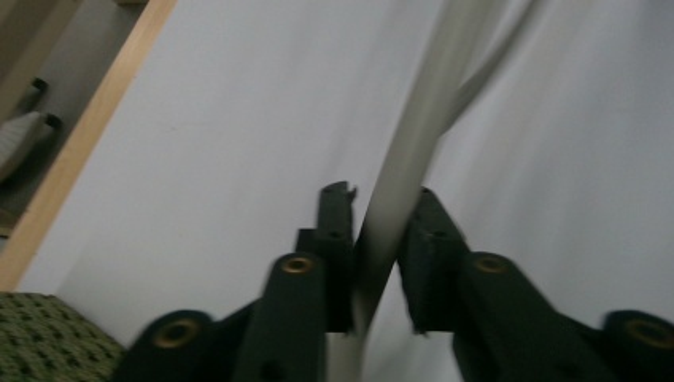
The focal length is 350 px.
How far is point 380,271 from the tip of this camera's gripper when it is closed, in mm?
28

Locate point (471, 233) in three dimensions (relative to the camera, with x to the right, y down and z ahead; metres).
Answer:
(0.075, 0.023, 0.192)

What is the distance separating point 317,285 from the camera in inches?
2.62

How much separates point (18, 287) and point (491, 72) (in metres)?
0.47

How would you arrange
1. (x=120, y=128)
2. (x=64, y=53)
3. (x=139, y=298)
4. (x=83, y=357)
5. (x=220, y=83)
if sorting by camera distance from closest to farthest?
(x=83, y=357) → (x=139, y=298) → (x=220, y=83) → (x=120, y=128) → (x=64, y=53)

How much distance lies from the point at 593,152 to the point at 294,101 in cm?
19.8

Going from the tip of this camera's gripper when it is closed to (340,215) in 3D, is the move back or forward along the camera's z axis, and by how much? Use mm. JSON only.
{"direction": "back", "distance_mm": 26}

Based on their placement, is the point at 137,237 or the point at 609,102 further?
the point at 137,237

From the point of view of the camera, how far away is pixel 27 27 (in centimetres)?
106.7

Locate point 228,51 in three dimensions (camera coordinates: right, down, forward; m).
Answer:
(-0.102, -0.130, 0.321)

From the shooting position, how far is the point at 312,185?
0.787ft

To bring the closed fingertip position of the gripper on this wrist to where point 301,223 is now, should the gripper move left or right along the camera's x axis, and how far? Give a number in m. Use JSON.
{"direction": "left", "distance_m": 0.034}

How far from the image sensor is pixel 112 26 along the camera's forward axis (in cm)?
162.4

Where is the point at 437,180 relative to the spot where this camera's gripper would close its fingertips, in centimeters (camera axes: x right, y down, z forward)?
(5.1, -1.4, 9.5)

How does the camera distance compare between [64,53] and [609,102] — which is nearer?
[609,102]

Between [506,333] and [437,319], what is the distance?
2.5 cm

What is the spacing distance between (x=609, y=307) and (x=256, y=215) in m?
0.21

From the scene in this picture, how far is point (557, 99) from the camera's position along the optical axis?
198mm

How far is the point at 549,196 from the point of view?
183mm

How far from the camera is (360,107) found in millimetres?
247

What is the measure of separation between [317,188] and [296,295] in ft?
0.57

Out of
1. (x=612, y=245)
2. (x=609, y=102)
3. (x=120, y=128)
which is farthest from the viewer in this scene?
(x=120, y=128)

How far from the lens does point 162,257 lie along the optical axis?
269 millimetres

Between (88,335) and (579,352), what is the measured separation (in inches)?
11.73

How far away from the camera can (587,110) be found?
190mm

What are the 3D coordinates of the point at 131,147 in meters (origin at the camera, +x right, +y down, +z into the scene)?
(-0.198, -0.042, 0.328)

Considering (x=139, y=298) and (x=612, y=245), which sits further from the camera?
(x=139, y=298)
